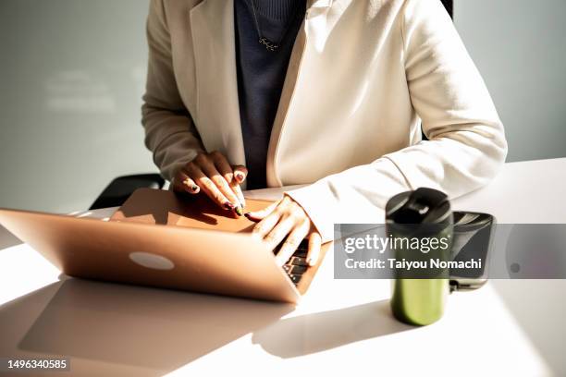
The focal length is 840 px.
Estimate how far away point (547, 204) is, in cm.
129.7
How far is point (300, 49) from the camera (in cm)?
142.5
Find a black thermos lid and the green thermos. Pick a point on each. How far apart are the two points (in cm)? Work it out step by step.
Black thermos lid: pixel (419, 208), depth ~ 97.0 cm
Green thermos: pixel (418, 250), depth ~ 96.6 cm
Offset in the image plane ~ 4.9 cm
Depth offset = 97.0 - 96.6 = 0.4 cm
Total distance = sqrt(offset in the image plane**2 + depth offset**2) = sqrt(4.9**2 + 0.4**2) = 4.9 cm
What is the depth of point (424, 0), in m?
1.351
